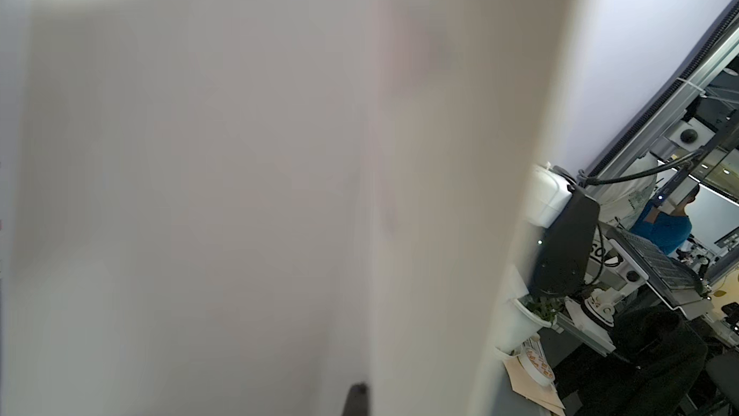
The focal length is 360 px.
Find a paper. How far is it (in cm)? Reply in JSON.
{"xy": [523, 385], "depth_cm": 82.3}
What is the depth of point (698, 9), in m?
0.583
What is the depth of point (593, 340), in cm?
117.7
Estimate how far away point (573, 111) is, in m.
0.664
